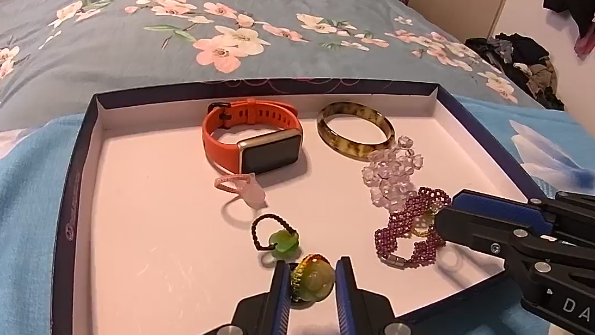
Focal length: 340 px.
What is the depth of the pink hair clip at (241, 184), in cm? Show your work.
True span ≈ 2.7 cm
Opposite edges: (225, 175), (265, 197)
Span in the image = √((265 − 225)² + (197 − 175)²) = 46 px
Depth = focal length × true span / span in the image = 340 × 2.7 / 46 = 20.0 cm
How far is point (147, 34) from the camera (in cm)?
41.4
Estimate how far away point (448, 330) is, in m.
0.15
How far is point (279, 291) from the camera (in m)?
0.10
